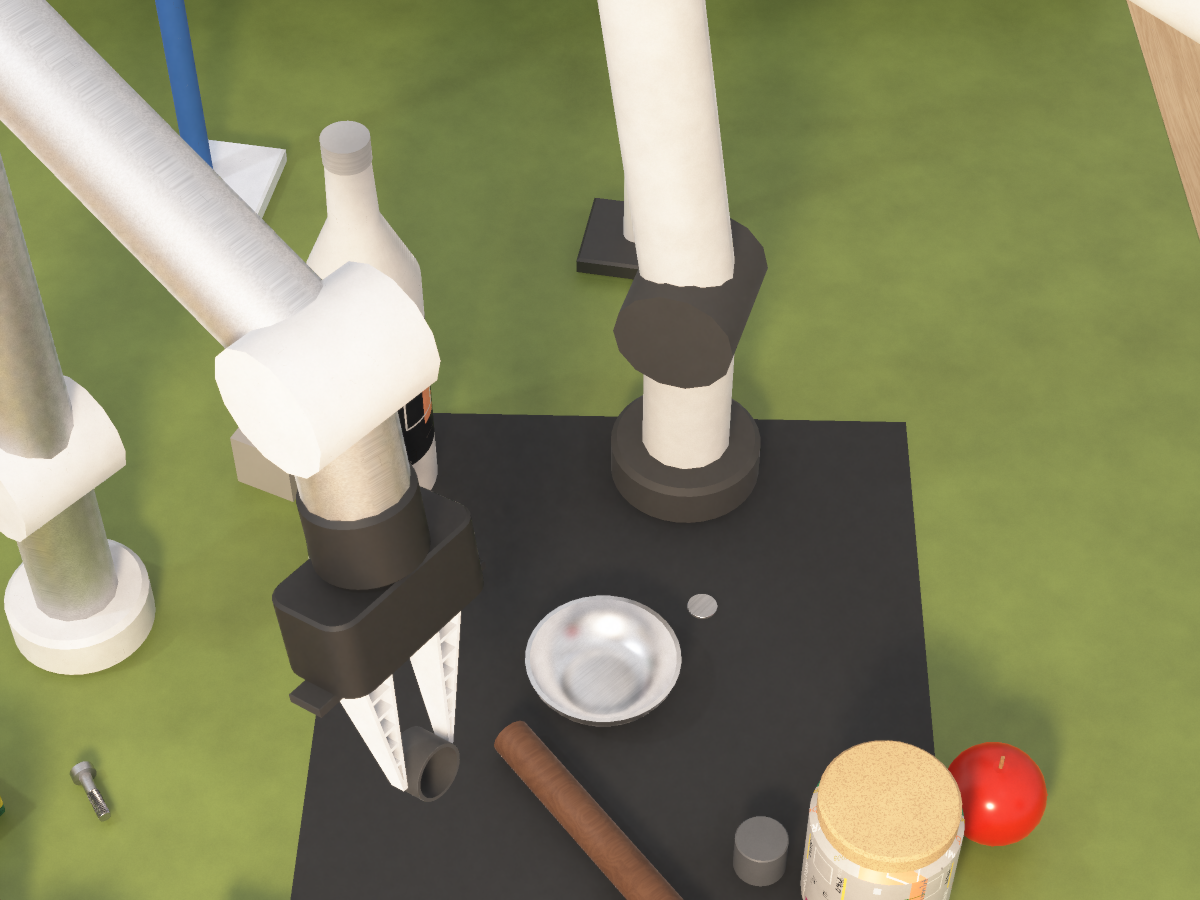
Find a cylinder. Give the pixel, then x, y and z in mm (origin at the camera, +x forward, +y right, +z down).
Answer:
(760, 850), at (1299, 94, 235)

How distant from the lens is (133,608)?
1412 mm

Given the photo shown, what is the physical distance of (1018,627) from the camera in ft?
4.74

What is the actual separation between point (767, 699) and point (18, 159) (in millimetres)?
772

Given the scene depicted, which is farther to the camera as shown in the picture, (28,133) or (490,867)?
(490,867)

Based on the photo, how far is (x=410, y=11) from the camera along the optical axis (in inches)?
74.11

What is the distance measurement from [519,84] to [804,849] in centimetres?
77.0

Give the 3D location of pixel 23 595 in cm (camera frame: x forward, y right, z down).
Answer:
(141.9, -37.0, 9.3)

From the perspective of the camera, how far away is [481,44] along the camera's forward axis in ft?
6.08

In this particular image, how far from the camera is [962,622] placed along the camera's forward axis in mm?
1447

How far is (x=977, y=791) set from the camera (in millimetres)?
1298

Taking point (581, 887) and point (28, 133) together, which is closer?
point (28, 133)

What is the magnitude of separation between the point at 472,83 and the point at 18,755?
2.322 feet

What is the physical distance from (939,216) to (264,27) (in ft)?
1.95

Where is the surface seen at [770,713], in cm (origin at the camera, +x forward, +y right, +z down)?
(139.8, 10.8, 16.7)

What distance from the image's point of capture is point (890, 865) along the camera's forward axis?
3.981 feet

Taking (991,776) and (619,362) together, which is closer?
(991,776)

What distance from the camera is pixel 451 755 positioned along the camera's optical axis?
119.4cm

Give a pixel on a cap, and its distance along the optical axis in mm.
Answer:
(428, 763), 1204 mm
